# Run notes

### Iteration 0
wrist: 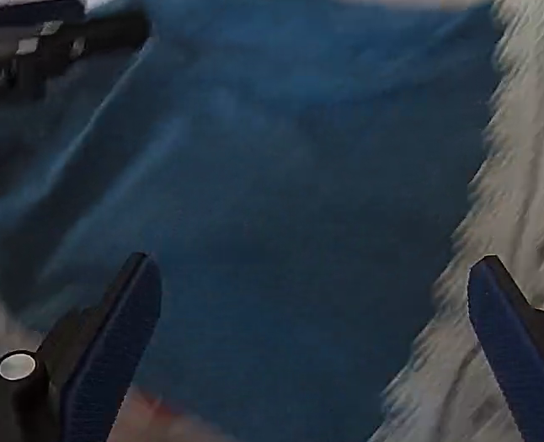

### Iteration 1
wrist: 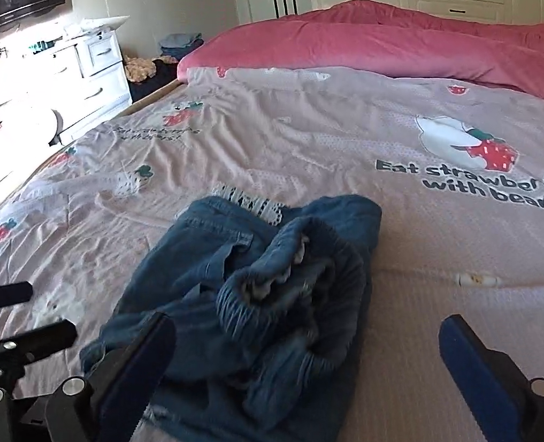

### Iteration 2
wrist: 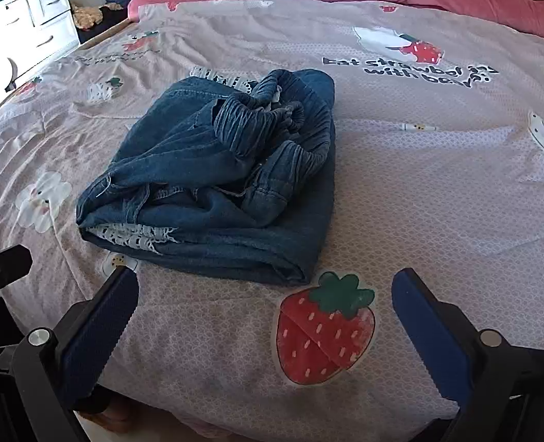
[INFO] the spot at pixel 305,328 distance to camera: 0.17 metres
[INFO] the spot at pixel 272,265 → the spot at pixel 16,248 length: 0.15 metres
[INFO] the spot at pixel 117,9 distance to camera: 1.45 metres
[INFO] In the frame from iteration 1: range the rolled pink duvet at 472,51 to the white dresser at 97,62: 1.65 metres
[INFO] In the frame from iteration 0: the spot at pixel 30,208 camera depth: 0.25 metres
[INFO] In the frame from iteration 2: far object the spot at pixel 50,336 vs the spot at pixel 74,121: the spot at pixel 74,121
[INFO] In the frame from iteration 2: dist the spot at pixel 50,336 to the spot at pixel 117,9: 2.11 metres
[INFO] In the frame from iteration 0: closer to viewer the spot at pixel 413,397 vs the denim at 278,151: the spot at pixel 413,397
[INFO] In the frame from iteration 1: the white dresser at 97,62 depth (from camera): 1.39 metres
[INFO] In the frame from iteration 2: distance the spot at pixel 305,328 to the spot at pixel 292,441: 0.09 metres
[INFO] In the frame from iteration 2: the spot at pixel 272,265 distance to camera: 0.19 metres
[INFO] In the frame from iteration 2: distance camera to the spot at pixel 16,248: 0.13 metres
